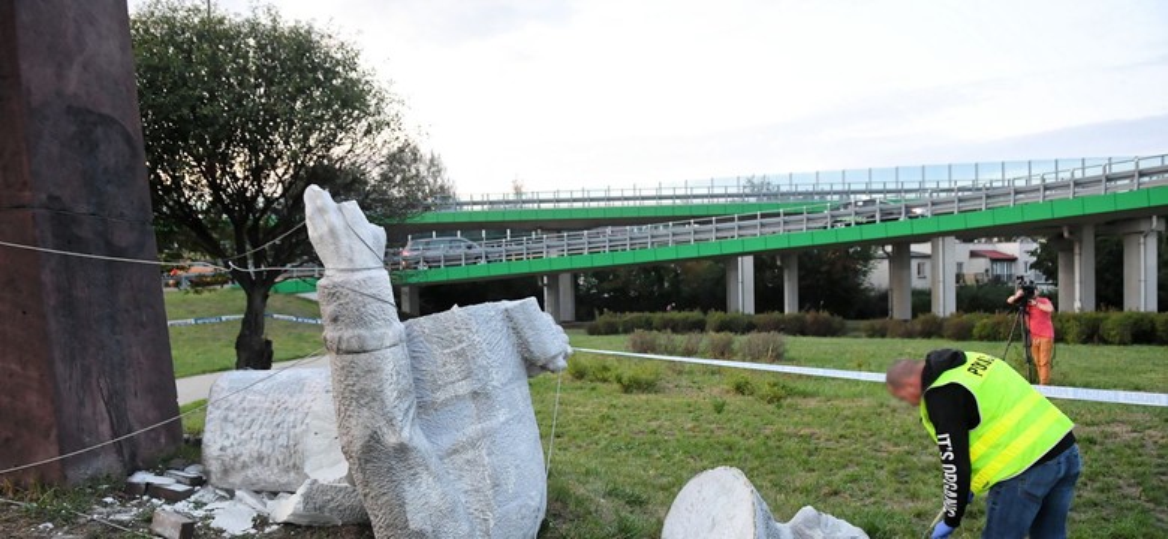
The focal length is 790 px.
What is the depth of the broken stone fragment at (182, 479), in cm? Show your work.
Endpoints: (164, 475), (205, 480)
Physical span ~ 30.7 cm
Span in pixels = sqrt((205 - 164)**2 + (480 - 475)**2) = 41 px
Distance from the camera = focal length * physical span / span in pixels = 790 * 30.7 / 41 = 591.5 cm
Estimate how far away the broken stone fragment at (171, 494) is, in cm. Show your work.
Endpoints: (147, 491), (196, 491)
Physical span ~ 35.1 cm
Span in pixels = 196 - 147 = 49 px
Distance from the camera = focal length * physical span / span in pixels = 790 * 35.1 / 49 = 565.9 cm
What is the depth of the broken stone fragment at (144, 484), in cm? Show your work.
Endpoints: (125, 483), (176, 483)
Physical span ~ 37.6 cm
Span in pixels = 176 - 125 = 51 px
Distance from the camera = focal length * physical span / span in pixels = 790 * 37.6 / 51 = 582.4 cm
